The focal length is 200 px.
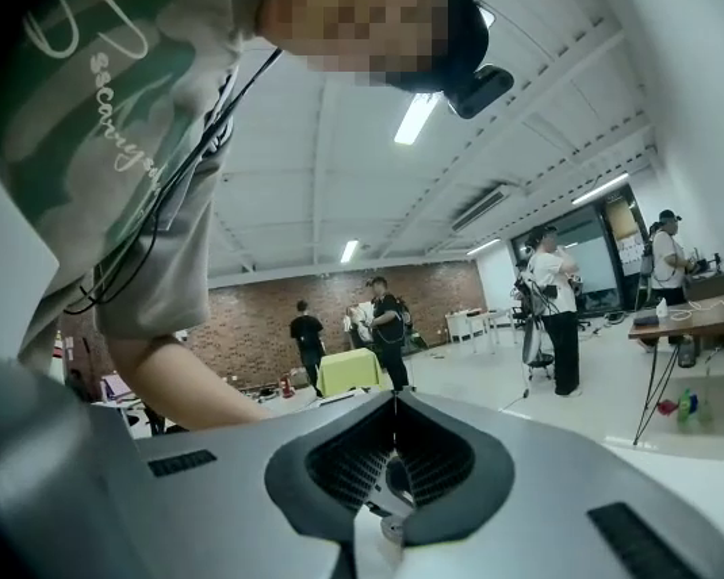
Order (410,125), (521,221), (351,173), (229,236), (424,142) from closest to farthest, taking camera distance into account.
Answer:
(410,125) → (424,142) → (351,173) → (229,236) → (521,221)

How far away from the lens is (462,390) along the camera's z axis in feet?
7.249

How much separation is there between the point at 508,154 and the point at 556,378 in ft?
9.295

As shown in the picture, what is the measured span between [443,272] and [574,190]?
3.597 meters

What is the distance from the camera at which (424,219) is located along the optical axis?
3731 mm

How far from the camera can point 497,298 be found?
4.431 meters

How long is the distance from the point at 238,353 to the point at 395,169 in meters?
4.634

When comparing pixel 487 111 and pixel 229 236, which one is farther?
pixel 229 236

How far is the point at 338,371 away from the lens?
2216 mm

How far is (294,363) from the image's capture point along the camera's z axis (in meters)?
4.321

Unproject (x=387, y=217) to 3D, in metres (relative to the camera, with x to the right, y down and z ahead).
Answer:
(0.443, -1.314, 3.554)

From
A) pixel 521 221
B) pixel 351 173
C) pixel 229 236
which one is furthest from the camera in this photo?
pixel 521 221

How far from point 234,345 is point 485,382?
189.10 inches

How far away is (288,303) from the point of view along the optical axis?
4.624m

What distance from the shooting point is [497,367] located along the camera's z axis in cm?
251.5

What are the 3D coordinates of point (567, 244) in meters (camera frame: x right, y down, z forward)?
(4.645, -1.081, 3.214)

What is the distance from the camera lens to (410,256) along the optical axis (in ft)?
16.887

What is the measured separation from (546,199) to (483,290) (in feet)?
8.780

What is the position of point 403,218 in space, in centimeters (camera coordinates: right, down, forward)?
(77.0, -135.2, 367.9)

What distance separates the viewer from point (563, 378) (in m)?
1.198

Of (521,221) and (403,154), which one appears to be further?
(521,221)

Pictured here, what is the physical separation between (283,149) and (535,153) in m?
3.281

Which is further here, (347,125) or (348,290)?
(348,290)
